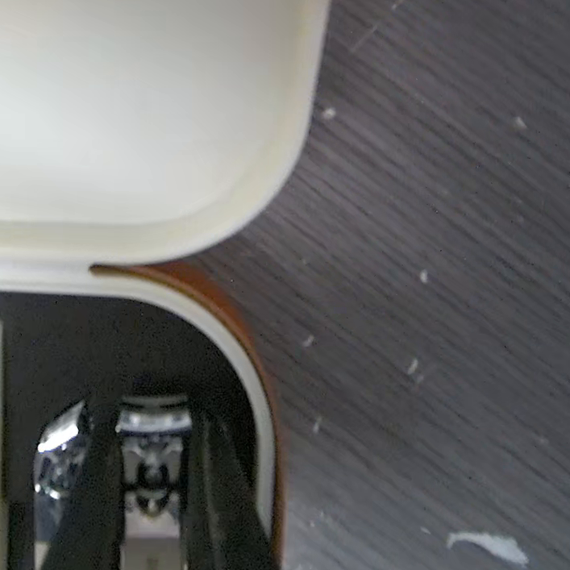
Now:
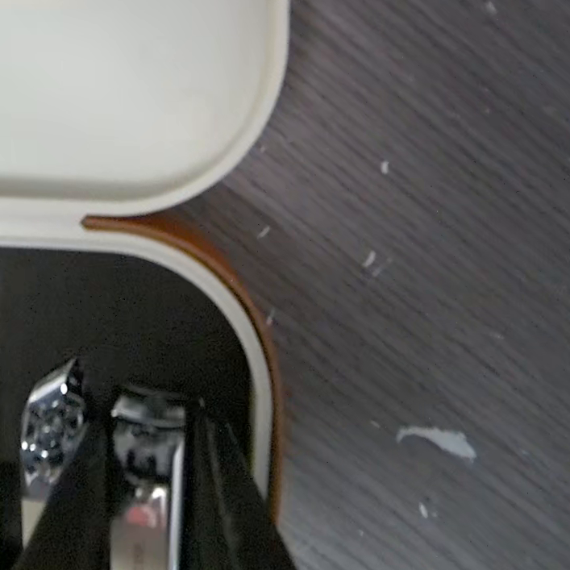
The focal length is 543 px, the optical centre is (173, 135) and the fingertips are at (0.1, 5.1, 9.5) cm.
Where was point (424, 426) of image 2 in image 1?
[474, 532]
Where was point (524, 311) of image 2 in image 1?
[568, 415]
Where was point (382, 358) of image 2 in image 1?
[429, 464]
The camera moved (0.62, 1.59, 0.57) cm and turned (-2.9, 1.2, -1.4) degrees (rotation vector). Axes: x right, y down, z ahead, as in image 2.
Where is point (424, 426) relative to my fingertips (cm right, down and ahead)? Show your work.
In image 1: (474, 532)
Lens distortion: small, but non-square pixels can throw off triangulation
Depth: about 10.7 cm
Right of the camera: about 5.0 cm
Down from the camera: about 5.4 cm
Offset = (right, down, depth) - fingertips = (5.0, 5.4, 10.7) - (0.1, 5.1, 9.5) = (4.9, 0.3, 1.2) cm
Between the fingers? maybe
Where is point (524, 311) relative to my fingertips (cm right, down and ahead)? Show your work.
In image 1: (568, 415)
Lens distortion: small, but non-square pixels can throw off triangulation
Depth: about 10.5 cm
Right of the camera: about 6.8 cm
Down from the camera: about 3.2 cm
Offset = (right, down, depth) - fingertips = (6.8, 3.2, 10.5) - (0.1, 5.1, 9.5) = (6.7, -1.9, 1.0) cm
Between the fingers? no
